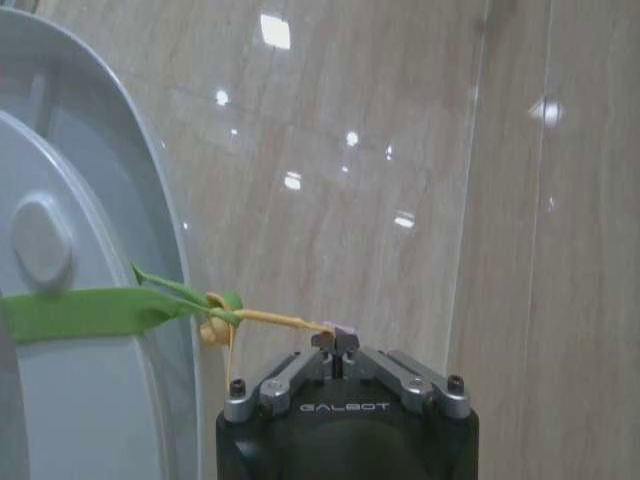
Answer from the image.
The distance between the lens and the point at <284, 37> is 30.9 inches.
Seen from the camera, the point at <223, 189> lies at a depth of 28.3 inches.
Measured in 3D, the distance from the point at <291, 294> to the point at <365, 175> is 10.1 inches.
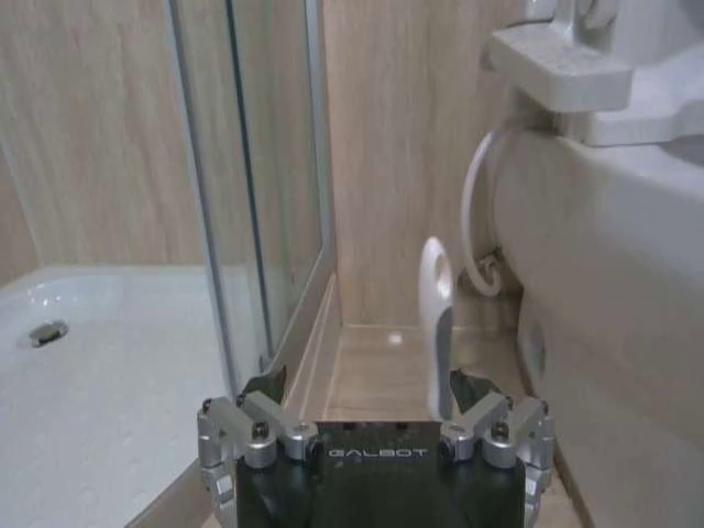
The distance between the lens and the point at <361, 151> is 31.1 inches.
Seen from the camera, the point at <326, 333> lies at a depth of 31.4 inches.
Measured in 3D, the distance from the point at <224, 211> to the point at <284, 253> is 9.5 inches.
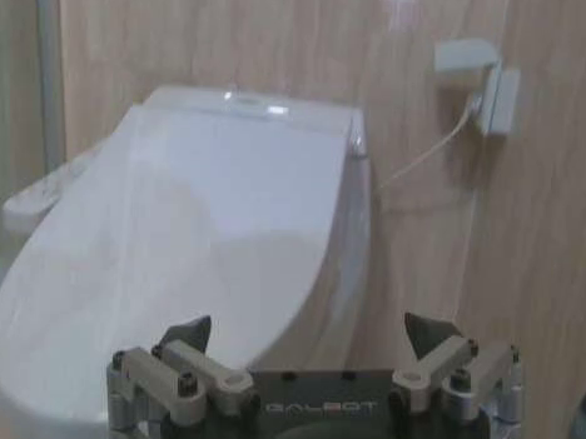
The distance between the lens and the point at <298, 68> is 35.9 inches.
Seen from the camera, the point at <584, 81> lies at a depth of 19.9 inches.
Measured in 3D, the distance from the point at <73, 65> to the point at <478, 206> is 38.9 inches.
